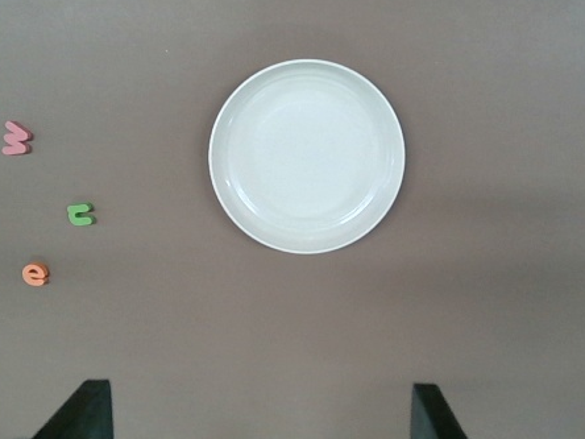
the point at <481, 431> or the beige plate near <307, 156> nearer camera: The beige plate near <307, 156>
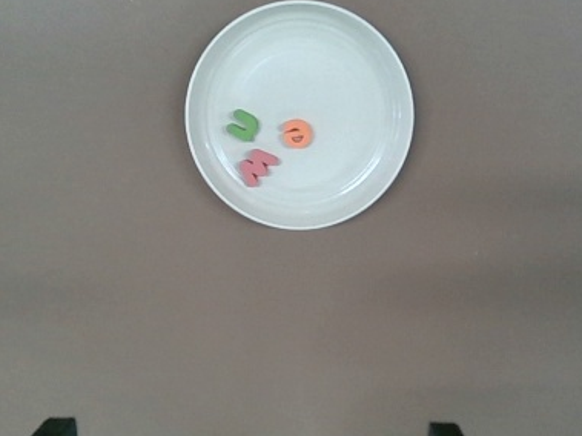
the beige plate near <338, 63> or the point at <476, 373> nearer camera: The beige plate near <338, 63>
